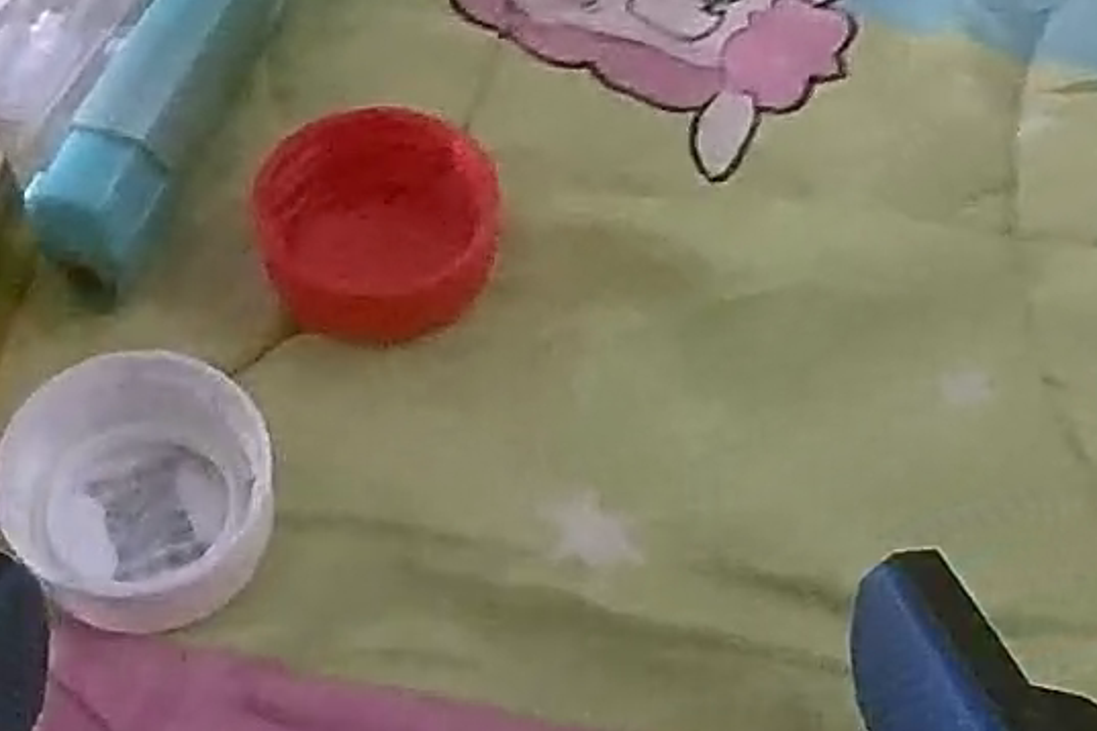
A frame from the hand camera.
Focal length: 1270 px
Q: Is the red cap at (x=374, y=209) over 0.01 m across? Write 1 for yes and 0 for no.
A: 1
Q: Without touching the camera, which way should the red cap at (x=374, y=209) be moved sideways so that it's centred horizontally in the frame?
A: right
